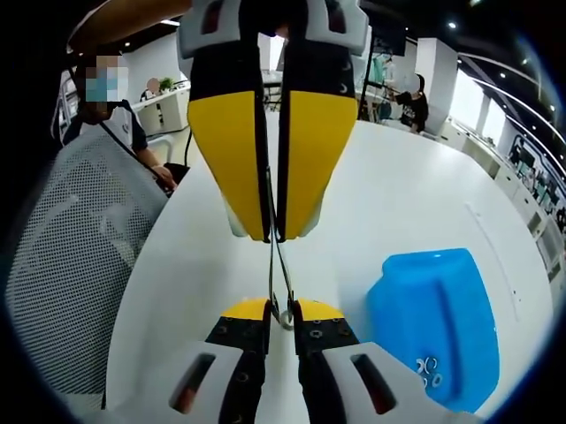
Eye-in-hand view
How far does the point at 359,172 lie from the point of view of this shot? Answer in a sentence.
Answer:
The range from the camera to the point at 359,172 is 303 millimetres.
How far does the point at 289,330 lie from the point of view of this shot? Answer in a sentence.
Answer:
The range from the camera to the point at 289,330 is 129 millimetres.
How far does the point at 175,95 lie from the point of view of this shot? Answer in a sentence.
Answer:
The range from the camera to the point at 175,95 is 2201 millimetres.
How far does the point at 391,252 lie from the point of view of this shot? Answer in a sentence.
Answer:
The range from the camera to the point at 391,252 is 186 millimetres.
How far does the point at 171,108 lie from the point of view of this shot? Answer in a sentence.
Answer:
The range from the camera to the point at 171,108 is 2341 millimetres.
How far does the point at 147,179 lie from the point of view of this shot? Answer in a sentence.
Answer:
The range from the camera to the point at 147,179 is 204 millimetres.
